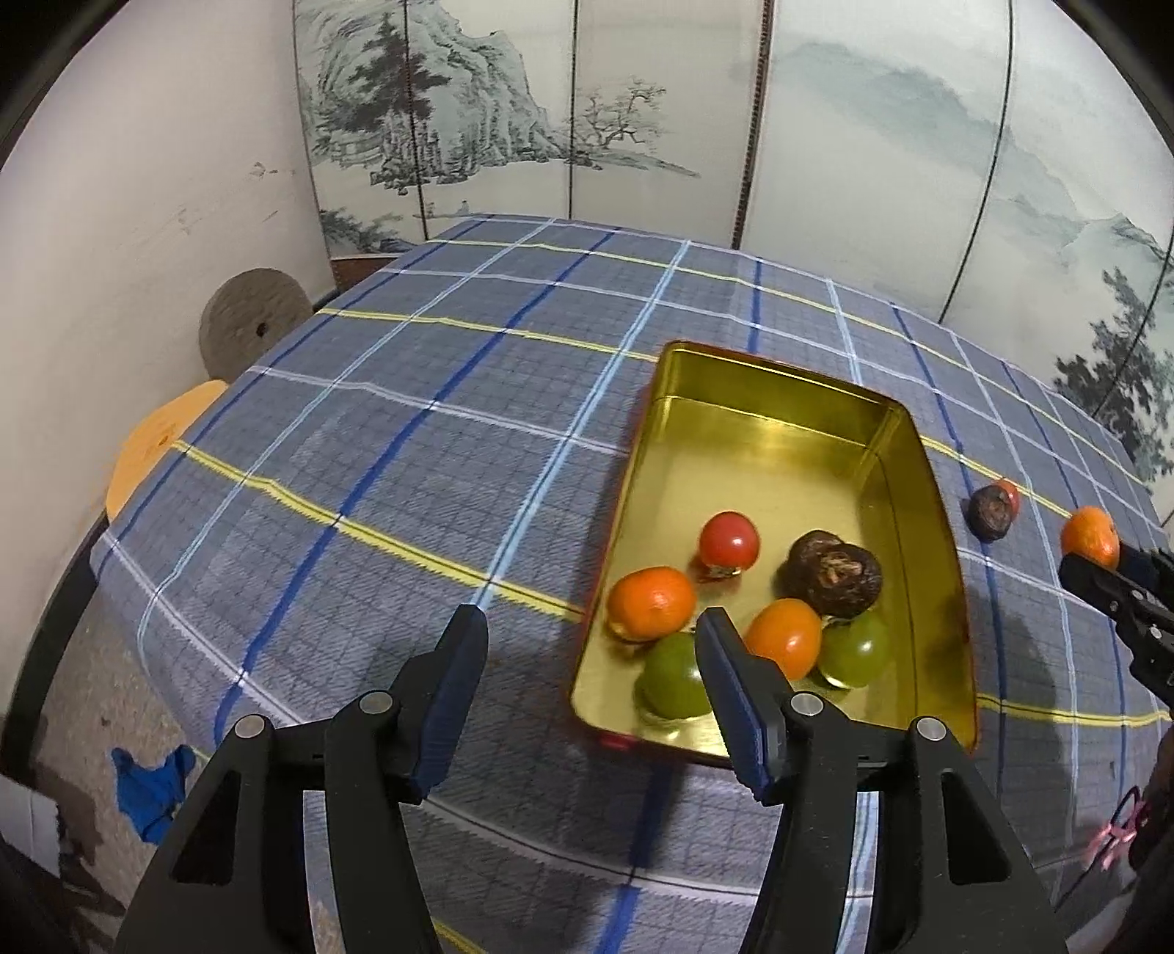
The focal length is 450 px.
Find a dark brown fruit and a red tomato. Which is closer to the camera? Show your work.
Dark brown fruit: pixel (837, 573), depth ≈ 17.3 cm
Red tomato: pixel (728, 541), depth ≈ 20.3 cm
Depths: 17.3 < 20.3
Closer to the camera: dark brown fruit
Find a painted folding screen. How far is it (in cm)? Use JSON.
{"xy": [514, 111], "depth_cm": 84.5}
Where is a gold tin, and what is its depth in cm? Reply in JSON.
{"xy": [742, 382], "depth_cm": 28.0}
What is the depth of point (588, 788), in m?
0.155
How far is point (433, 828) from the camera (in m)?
0.138
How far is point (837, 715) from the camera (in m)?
0.068
